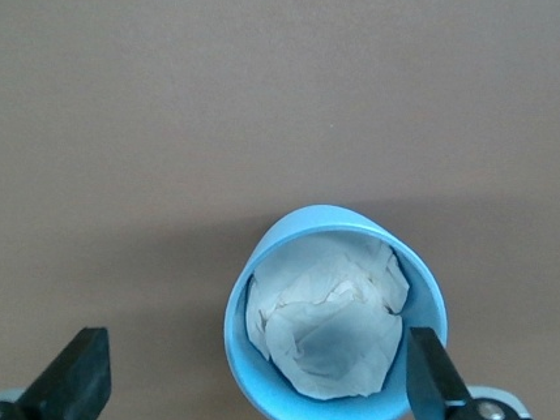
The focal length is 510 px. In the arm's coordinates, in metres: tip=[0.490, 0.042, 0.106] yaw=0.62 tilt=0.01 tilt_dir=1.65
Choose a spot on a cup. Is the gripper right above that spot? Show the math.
Cup: pixel (349, 416)
Spot straight below the gripper: (266, 287)
Error right in the picture ≈ 0.031 m
Error up in the picture ≈ -0.042 m
Picture right, in the arm's axes = (cos(yaw), sin(yaw)) = (cos(0.62), sin(0.62)) = (0.814, 0.581)
Picture up, in the arm's axes = (-sin(yaw), cos(yaw)) = (-0.581, 0.814)
Move = error right × picture right + error up × picture up = 0.031 × (0.814, 0.581) + (-0.042) × (-0.581, 0.814) = (0.050, -0.016) m
New position = tip + move = (0.490, 0.042) + (0.050, -0.016) = (0.540, 0.026) m
Length of the move = √(0.050² + (-0.016)²) = 0.052 m
Lined up (within 0.02 m)? 0.052 ≥ 0.02, so no
